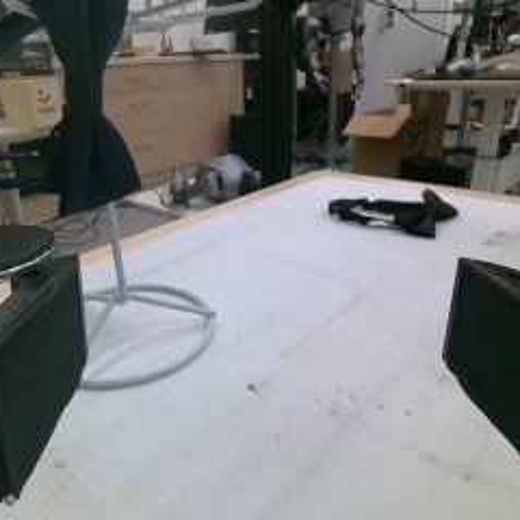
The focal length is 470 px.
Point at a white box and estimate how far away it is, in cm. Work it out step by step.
Position in the image: (31, 96)
Endpoints: (30, 79), (30, 126)
Span in the image = 126 - 79 = 47 px
True span ≈ 14.5 cm
Distance from the camera = focal length · true span / span in the image = 470 · 14.5 / 47 = 145.0 cm
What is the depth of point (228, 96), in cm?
350.0
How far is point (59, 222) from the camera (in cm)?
264.9
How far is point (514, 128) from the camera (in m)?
2.868
